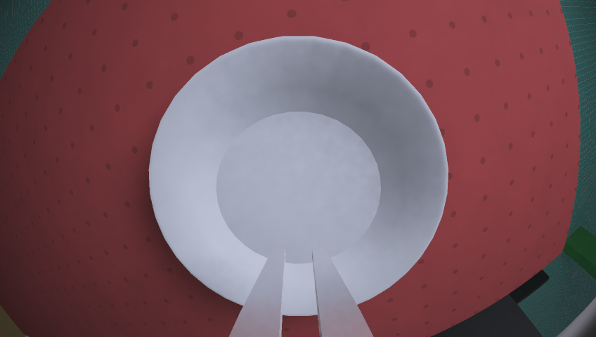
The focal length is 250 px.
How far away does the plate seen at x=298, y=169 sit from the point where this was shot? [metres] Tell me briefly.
Seen from the camera, the plate seen at x=298, y=169 lies at a depth of 0.167m.
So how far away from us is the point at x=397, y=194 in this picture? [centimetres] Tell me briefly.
The estimated depth of the point at x=397, y=194 from the camera is 16.7cm.
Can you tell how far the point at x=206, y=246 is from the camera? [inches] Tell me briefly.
The camera is separated from the point at x=206, y=246 by 6.9in.
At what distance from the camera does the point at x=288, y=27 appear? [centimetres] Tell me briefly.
From where the picture was taken, the point at x=288, y=27 is about 14.2cm away.
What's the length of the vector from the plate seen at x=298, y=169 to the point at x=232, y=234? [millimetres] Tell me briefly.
distance from the plate seen at x=298, y=169 to the point at x=232, y=234 is roughly 73mm
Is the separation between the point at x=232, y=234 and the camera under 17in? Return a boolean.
true
